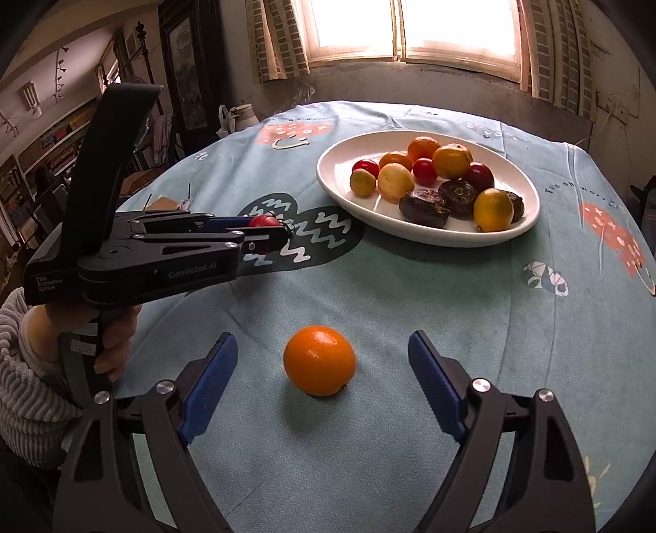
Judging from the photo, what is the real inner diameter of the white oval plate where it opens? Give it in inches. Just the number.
9.8
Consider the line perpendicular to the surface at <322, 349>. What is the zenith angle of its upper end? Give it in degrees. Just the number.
18
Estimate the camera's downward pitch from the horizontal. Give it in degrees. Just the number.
44
